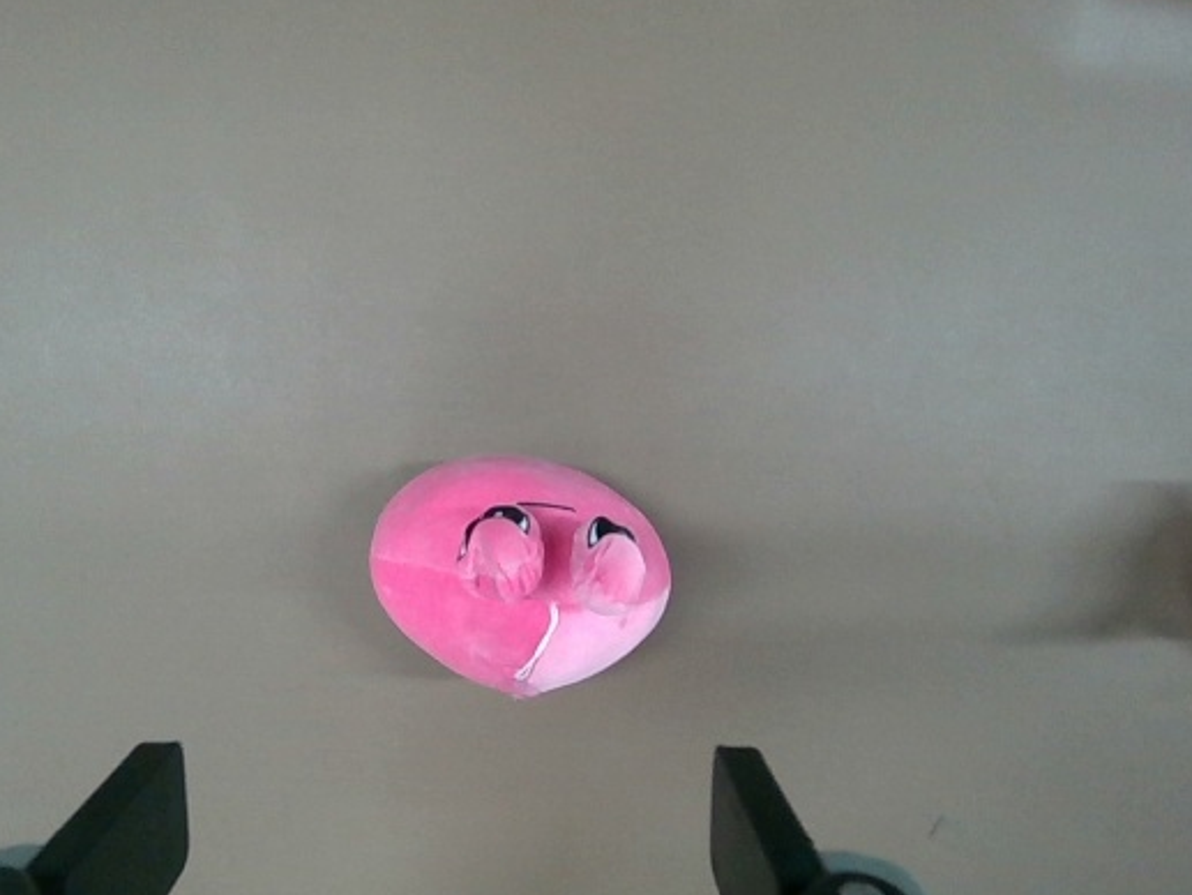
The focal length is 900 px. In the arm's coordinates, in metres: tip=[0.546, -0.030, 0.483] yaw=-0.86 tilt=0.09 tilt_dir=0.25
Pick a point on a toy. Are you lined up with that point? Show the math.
Toy: at (515, 566)
Where the gripper would land: (463, 576)
Offset right in the image: about 0.027 m
Offset up in the image: about 0.007 m
Image right, in the arm's axes = (cos(yaw), sin(yaw)) = (cos(-0.86), sin(-0.86)) = (0.652, -0.758)
Image up, in the arm's axes = (-sin(yaw), cos(yaw)) = (0.758, 0.652)
Move = offset right * image right + offset up * image up = 0.027 * (0.652, -0.758) + 0.007 * (0.758, 0.652) = (0.023, -0.016) m
New position = tip + move = (0.546, -0.030) + (0.023, -0.016) = (0.569, -0.046) m
Distance to move = sqrt(0.023^2 + (-0.016)^2) = 0.028 m
Lined up (within 0.02 m)? 0.028 >= 0.02, so no
